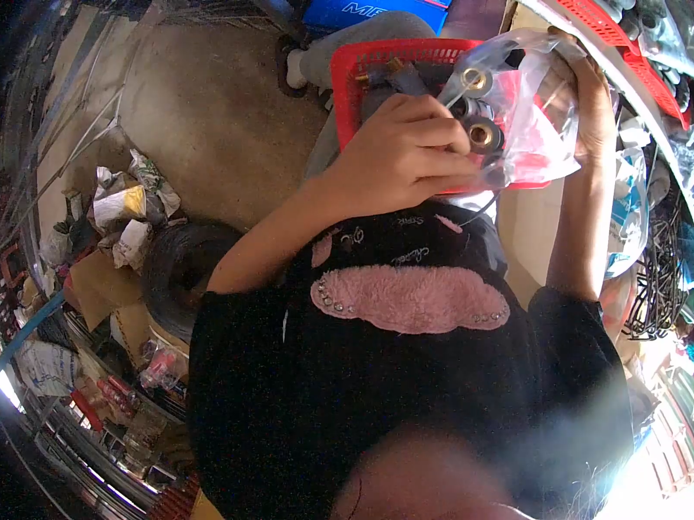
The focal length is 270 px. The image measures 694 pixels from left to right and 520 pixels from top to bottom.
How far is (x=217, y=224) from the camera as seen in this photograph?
3.512 feet

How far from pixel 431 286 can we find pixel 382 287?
1.63 inches

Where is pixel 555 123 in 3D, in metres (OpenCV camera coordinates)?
(0.163, -0.111, 0.143)

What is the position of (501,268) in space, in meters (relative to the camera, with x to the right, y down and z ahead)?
(0.236, 0.013, 0.362)

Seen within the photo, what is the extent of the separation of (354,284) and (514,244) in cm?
78.3

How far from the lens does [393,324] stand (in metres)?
0.197

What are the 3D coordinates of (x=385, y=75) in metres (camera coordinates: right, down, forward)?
(0.042, -0.231, 0.274)

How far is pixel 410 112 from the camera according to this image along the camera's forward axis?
0.575ft

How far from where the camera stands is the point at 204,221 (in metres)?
1.062

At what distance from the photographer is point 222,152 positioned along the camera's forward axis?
3.272 feet

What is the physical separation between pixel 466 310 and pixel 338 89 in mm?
279

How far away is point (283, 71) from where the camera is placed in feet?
1.985

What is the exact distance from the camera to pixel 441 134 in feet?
0.541

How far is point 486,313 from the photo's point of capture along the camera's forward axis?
0.632 ft

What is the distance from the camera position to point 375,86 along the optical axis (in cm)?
28.4
